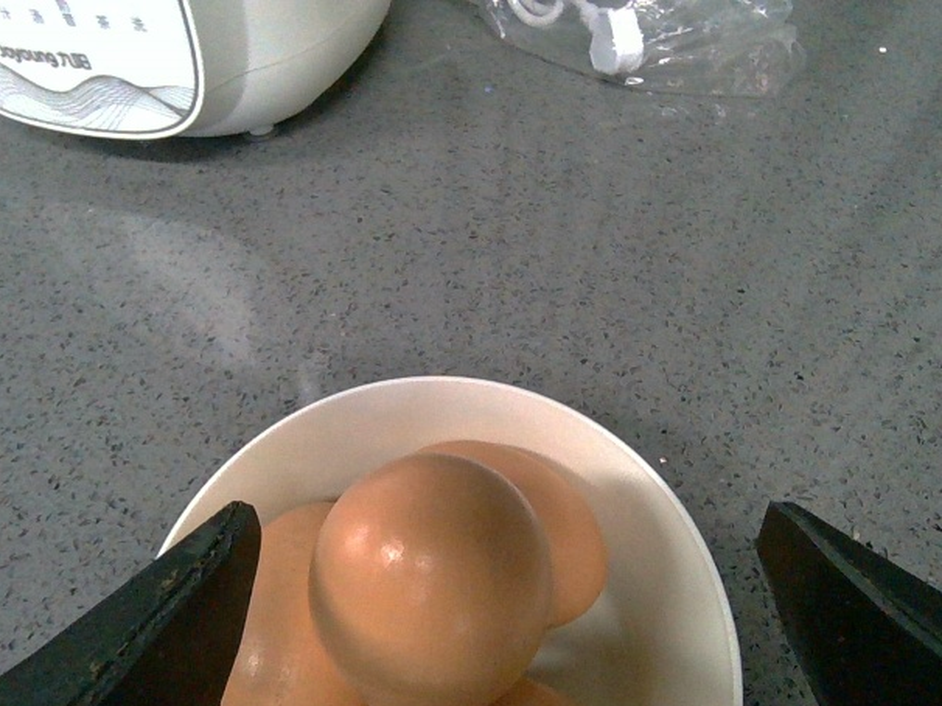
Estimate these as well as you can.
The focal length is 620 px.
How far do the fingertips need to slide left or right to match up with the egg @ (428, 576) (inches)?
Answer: Left: 0.4 inches.
